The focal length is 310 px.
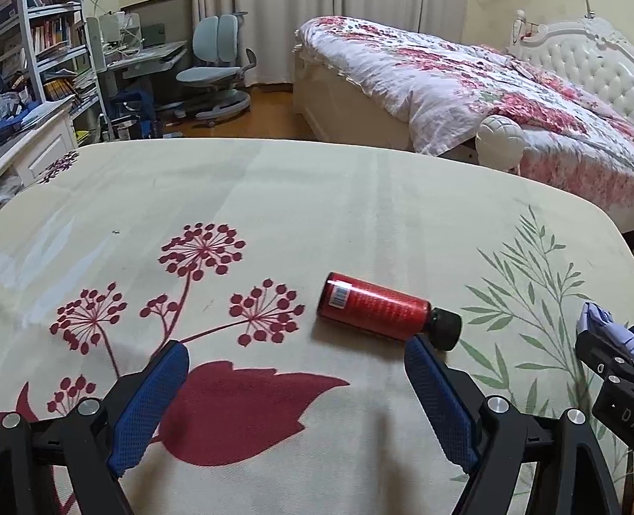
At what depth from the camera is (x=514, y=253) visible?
202 mm

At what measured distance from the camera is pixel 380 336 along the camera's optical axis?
152 millimetres

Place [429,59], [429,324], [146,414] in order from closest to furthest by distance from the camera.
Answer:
[146,414] → [429,324] → [429,59]

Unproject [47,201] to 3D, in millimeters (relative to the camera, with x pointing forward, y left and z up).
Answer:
(233, 282, 60)

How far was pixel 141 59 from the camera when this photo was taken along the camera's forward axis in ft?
4.412

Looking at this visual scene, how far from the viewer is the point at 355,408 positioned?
125 mm

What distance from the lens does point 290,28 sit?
6.813ft

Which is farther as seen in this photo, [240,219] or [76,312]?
[240,219]

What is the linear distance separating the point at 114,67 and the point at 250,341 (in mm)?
1984

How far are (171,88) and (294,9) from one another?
1.215 metres

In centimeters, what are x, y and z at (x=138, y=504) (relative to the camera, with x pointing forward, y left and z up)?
(8.4, 7.2, -10.5)

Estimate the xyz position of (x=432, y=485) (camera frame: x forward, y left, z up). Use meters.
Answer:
(0.099, -0.051, -0.095)

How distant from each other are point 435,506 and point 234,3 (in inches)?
110.66

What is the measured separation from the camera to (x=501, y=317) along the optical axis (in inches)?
6.35

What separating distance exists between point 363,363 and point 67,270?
0.207 meters

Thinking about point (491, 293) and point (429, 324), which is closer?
point (429, 324)

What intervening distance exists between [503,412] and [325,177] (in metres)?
0.226

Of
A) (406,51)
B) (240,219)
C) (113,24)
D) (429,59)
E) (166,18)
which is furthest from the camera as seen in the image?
(166,18)

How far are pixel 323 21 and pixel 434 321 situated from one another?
1858 mm

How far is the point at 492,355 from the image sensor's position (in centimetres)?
14.4

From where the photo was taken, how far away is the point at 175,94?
216.2 cm

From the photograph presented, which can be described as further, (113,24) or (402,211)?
(113,24)

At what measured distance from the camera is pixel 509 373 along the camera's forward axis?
0.445 ft
